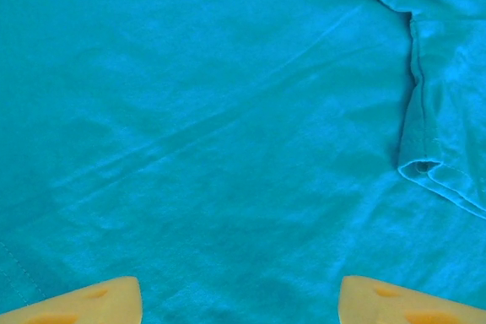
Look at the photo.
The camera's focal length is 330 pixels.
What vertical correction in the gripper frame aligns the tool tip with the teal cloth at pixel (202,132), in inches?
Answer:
0.9 inches up
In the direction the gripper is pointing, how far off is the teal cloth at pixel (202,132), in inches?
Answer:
2.9 inches
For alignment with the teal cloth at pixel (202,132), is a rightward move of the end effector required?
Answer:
Nope
